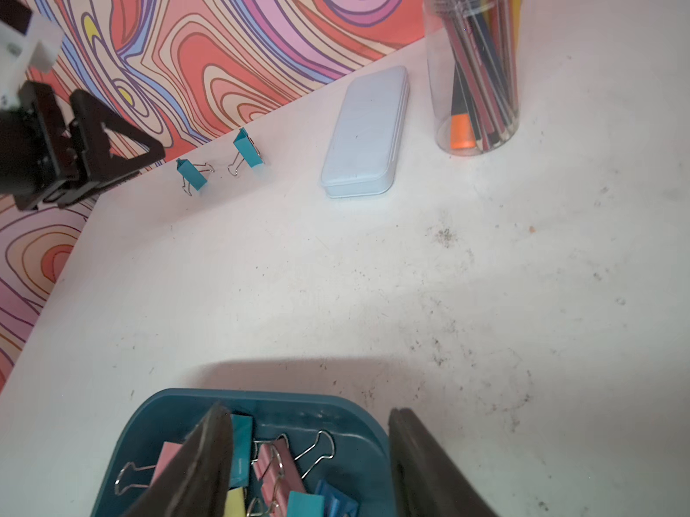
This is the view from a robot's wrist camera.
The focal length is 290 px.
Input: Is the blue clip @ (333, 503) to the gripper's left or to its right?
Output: Going by the photo, right.
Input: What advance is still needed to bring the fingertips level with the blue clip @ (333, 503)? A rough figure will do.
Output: Roughly 0.06 metres ahead of the tips.
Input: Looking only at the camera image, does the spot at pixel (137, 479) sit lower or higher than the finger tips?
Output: The spot at pixel (137, 479) is lower in the camera image.
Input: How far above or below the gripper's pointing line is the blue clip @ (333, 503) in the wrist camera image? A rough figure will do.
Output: Estimate: 0.16 metres down.
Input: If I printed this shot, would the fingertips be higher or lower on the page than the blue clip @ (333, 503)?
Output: In the shot, the fingertips appear higher than the blue clip @ (333, 503).
